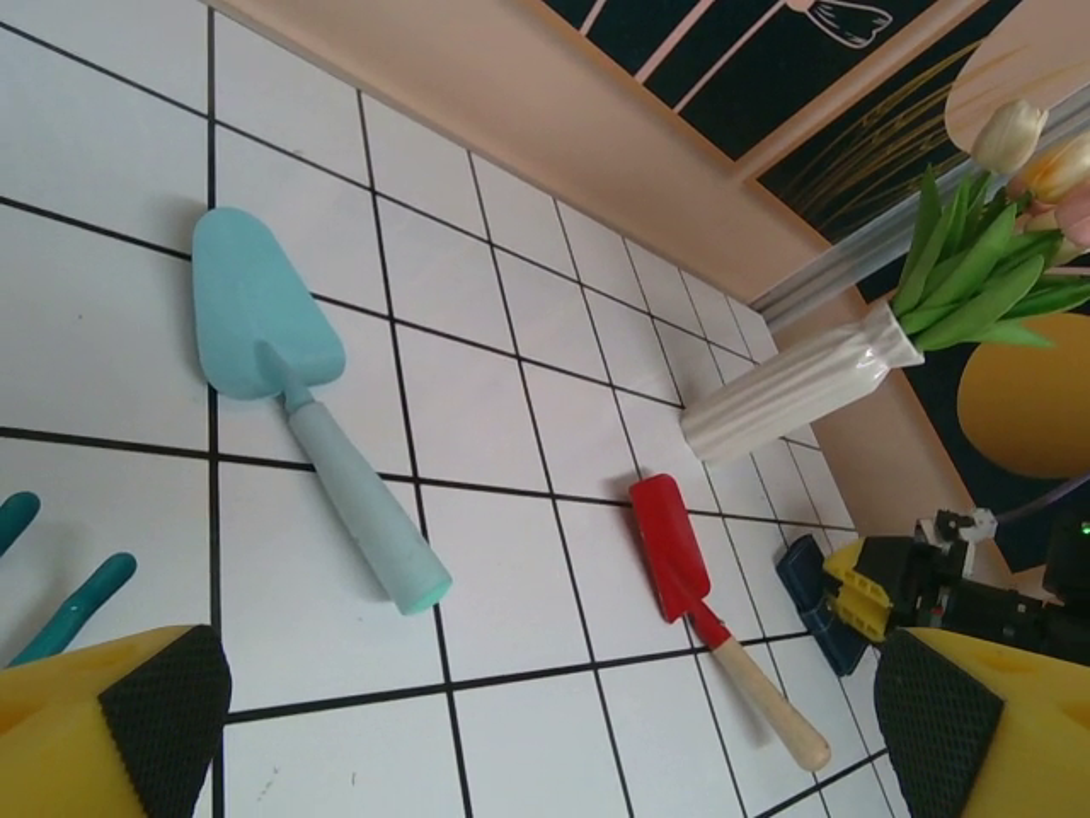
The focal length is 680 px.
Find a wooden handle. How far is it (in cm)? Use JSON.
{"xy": [804, 742], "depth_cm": 40.3}
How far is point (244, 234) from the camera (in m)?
0.32
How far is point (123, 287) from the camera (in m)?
0.28
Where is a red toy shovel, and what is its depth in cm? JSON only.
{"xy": [678, 575], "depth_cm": 44.9}
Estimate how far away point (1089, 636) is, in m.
0.46
